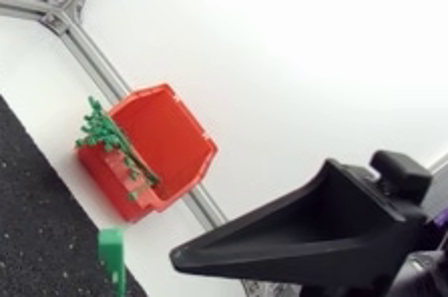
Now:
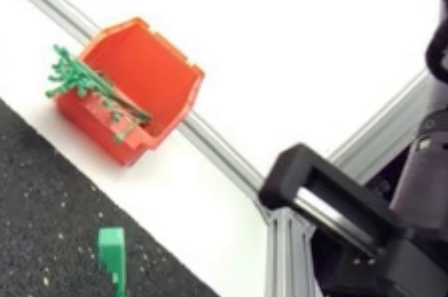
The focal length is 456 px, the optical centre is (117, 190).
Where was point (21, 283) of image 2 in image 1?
out of view
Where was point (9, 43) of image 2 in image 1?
[43, 84]
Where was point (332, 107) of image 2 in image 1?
hidden
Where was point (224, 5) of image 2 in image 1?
[247, 87]
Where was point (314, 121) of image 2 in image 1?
hidden
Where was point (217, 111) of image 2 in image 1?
[222, 186]
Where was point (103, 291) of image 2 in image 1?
out of view
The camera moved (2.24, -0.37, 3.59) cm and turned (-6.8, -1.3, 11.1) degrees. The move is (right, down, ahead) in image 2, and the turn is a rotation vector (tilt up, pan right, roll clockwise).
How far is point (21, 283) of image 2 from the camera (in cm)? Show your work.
Same point in image 1: out of view, so can't triangulate
Depth by eye ≈ 34.4 cm
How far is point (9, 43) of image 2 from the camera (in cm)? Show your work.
Same point in image 1: (43, 84)
Lens distortion: too large to triangulate
Depth by eye ≈ 62.4 cm
